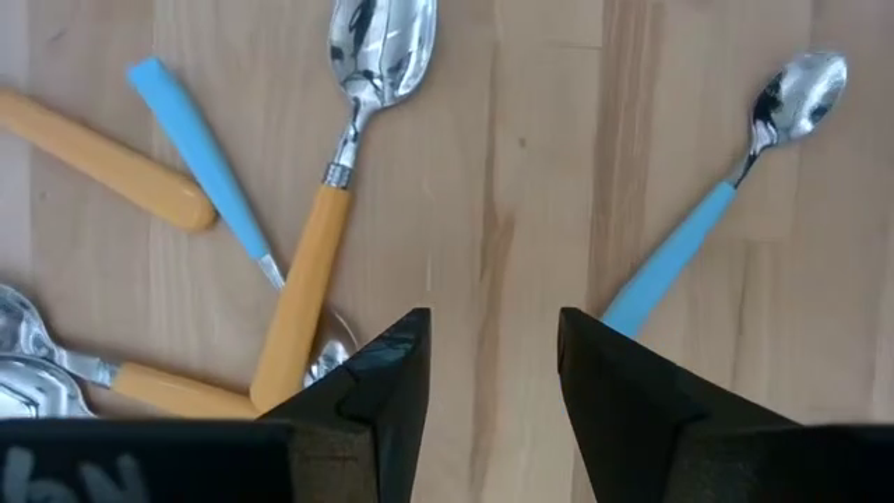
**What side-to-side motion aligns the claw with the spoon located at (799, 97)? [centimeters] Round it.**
right: 14

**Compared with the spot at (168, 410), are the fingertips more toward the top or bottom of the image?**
Top.

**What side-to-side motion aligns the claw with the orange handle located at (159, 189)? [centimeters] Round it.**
left: 13

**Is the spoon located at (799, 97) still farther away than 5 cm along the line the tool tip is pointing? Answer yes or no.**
Yes.

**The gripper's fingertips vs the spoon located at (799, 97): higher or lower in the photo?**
Lower.

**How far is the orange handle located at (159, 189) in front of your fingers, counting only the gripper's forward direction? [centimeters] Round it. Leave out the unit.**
8

